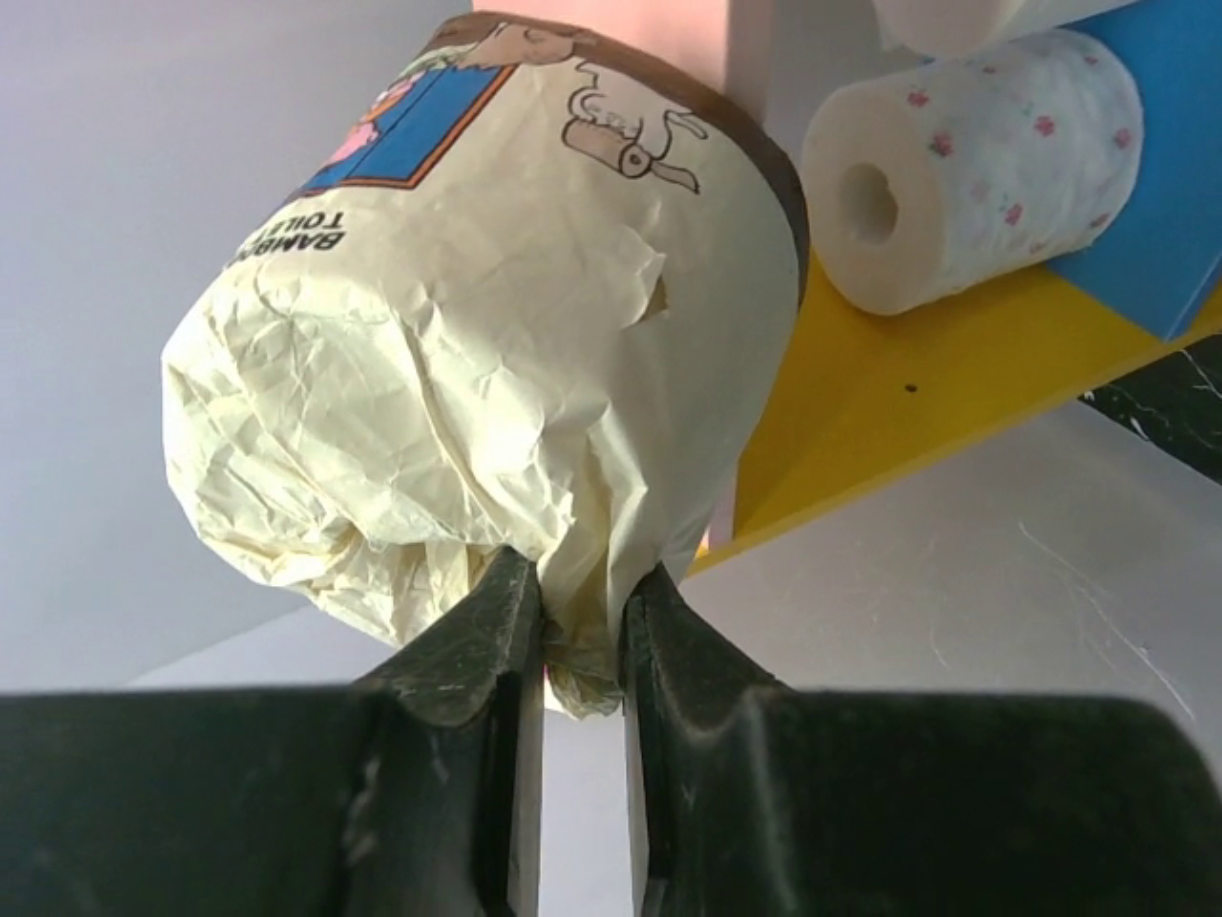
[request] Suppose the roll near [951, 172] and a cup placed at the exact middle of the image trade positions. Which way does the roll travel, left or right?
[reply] left
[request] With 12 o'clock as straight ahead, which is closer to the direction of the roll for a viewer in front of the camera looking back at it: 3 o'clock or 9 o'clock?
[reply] 9 o'clock
